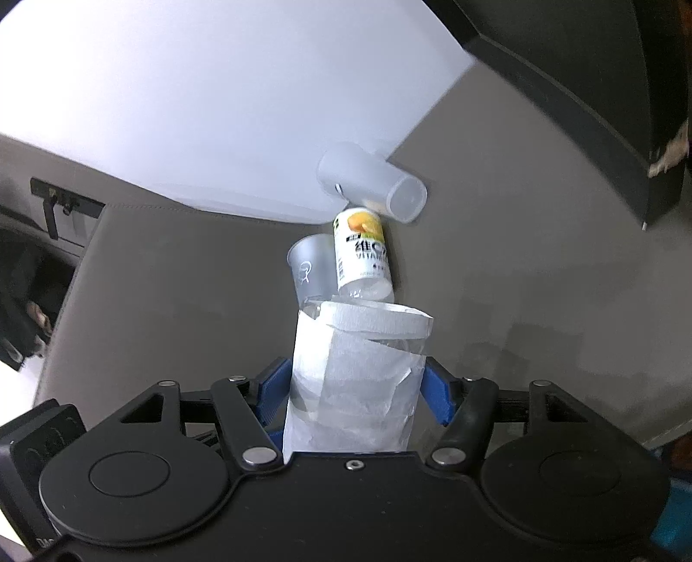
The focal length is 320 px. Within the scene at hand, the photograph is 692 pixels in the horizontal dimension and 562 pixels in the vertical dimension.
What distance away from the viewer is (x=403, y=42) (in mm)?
320

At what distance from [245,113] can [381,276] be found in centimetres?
30.6

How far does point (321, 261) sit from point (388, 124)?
230mm

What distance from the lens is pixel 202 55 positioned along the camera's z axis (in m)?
0.304

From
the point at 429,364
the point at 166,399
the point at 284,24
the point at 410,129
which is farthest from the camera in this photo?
the point at 410,129

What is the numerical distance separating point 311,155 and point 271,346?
0.292 metres

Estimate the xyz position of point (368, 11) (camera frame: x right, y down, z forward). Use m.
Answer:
(0.018, -0.337, 0.283)

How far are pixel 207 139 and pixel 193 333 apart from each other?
0.290 meters

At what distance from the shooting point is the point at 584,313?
168 millimetres

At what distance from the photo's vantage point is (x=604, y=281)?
0.521 ft

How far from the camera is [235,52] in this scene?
1.024 ft

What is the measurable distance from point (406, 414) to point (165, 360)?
33.4 cm

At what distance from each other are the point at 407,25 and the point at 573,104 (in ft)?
0.798

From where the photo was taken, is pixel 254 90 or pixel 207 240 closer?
pixel 254 90

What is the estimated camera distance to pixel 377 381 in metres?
0.112

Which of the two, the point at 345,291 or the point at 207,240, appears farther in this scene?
the point at 207,240

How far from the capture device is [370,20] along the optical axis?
29.4 cm

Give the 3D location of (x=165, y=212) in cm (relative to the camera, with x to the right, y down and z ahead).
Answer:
(-29.7, -12.0, 43.8)

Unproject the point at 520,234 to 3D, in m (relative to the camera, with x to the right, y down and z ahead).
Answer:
(0.133, -0.043, 0.230)

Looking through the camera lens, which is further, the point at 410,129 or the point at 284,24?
the point at 410,129

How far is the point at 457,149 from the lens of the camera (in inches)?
12.52

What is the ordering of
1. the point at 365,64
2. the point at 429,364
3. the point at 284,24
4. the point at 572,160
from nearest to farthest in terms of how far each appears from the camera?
the point at 429,364, the point at 572,160, the point at 284,24, the point at 365,64

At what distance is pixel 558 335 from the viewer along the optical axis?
18.2 centimetres
